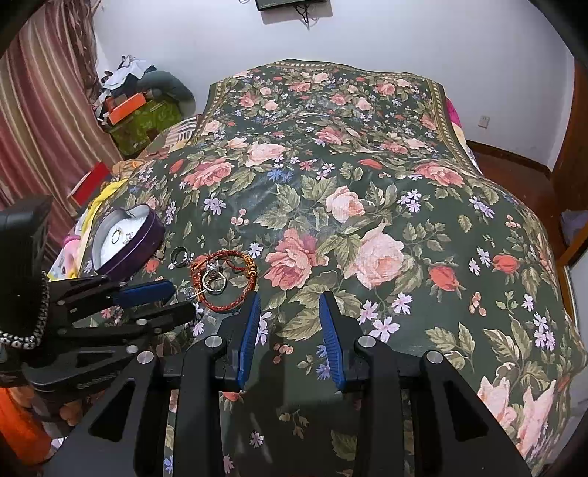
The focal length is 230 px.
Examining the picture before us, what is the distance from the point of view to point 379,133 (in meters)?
0.457

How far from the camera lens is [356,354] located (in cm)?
7.4

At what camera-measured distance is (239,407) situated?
0.362 feet

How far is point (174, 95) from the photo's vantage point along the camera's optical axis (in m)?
1.255

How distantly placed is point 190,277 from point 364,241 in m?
0.154

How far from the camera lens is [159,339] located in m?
0.154

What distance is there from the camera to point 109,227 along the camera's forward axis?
229 mm

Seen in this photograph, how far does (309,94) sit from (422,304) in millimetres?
593

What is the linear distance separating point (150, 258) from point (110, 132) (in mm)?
1708

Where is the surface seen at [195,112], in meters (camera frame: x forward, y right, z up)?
(1.491, -0.767, 1.001)

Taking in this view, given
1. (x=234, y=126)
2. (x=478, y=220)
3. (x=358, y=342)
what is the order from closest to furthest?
1. (x=358, y=342)
2. (x=478, y=220)
3. (x=234, y=126)

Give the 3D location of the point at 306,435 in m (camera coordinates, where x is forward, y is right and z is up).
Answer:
(0.079, 0.007, -0.094)

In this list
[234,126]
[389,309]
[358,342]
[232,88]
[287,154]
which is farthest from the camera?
[232,88]

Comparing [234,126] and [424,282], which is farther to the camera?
[234,126]

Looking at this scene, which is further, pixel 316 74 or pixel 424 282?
pixel 316 74

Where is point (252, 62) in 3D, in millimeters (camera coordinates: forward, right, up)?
(1126, -255, 1128)

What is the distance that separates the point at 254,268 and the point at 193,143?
467 millimetres

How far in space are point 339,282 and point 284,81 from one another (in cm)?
67.3

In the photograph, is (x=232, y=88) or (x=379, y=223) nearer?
(x=379, y=223)

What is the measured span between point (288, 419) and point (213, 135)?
0.566 m

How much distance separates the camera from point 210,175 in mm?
245

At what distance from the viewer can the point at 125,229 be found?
0.221m

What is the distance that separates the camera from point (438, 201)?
0.151 metres
